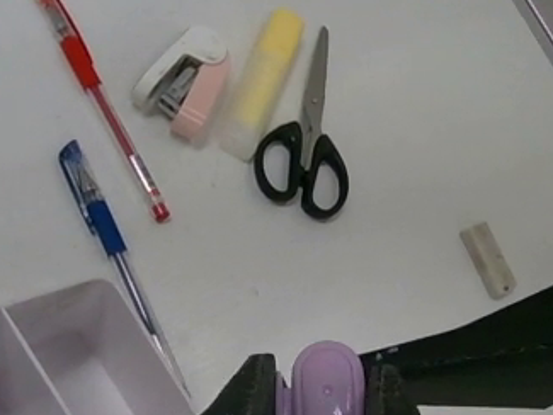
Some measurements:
est. distance the red pen seen at 74,50 to the yellow marker seen at 271,60:
119 millimeters
est. distance the purple marker seen at 320,412 to the pale eraser seen at 478,238:
372 millimeters
farther item, the red pen seen at 74,50 vs the yellow marker seen at 271,60:
the yellow marker
the yellow marker seen at 271,60 measured width:
25 millimeters
the pale eraser seen at 478,238 depth from viewpoint:
478 millimeters
